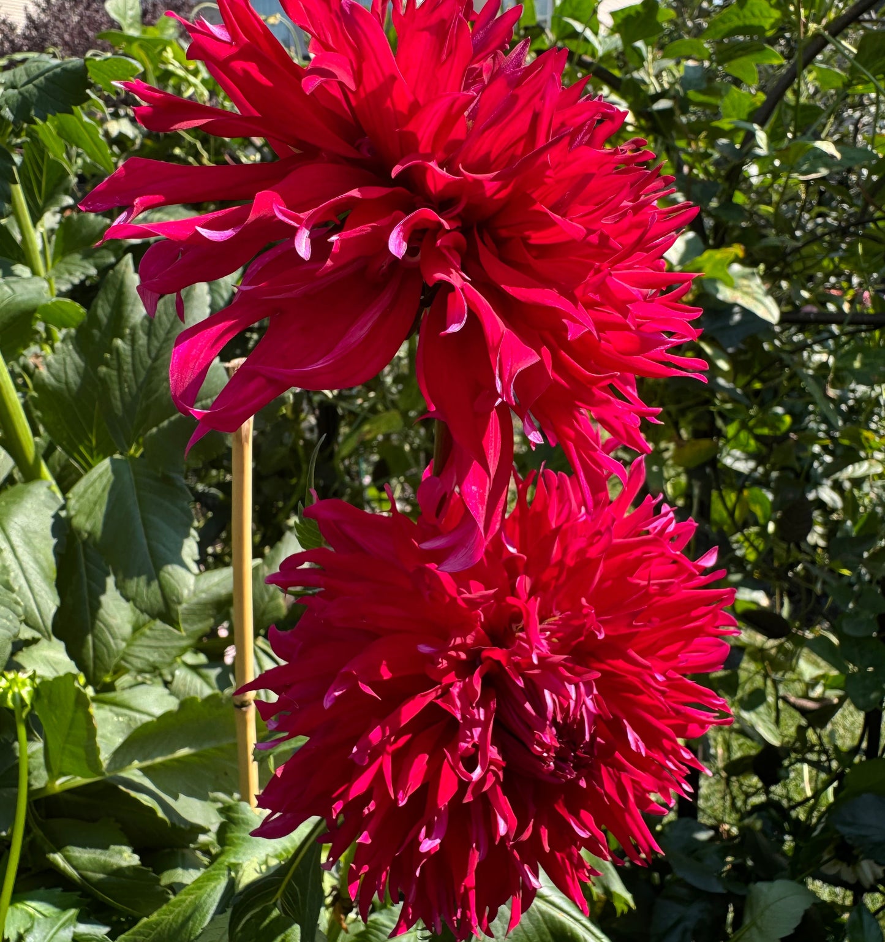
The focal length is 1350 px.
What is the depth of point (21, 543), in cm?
72.5
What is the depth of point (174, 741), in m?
0.76
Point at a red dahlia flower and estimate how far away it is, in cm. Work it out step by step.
Location: (492, 694)
Opposite edges: (259, 830), (711, 562)
Span in the image = sqrt((711 - 259)^2 + (830 - 562)^2) = 525 px
True span: about 21.8 cm
Depth = focal length * true span / span in the image = 1350 * 21.8 / 525 = 56.1 cm
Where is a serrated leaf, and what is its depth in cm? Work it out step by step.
Location: (83, 363)
Opposite edges: (71, 457), (94, 231)
Span in the image = sqrt((94 - 71)^2 + (457 - 231)^2) = 227 px
True span: about 13.3 cm
Depth = focal length * true span / span in the image = 1350 * 13.3 / 227 = 79.1 cm
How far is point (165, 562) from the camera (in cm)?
72.3
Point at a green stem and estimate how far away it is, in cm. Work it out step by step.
Location: (26, 231)
Opposite edges: (14, 182), (40, 277)
Span in the image = sqrt((40 - 14)^2 + (277 - 182)^2) = 98 px
True span: about 6.0 cm
Depth = focal length * true span / span in the image = 1350 * 6.0 / 98 = 82.7 cm
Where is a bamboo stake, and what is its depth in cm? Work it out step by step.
Location: (242, 605)
Opposite edges: (238, 360), (245, 801)
Span in the image = sqrt((245 - 238)^2 + (801 - 360)^2) = 441 px
True span: about 22.1 cm
Depth = focal length * true span / span in the image = 1350 * 22.1 / 441 = 67.7 cm
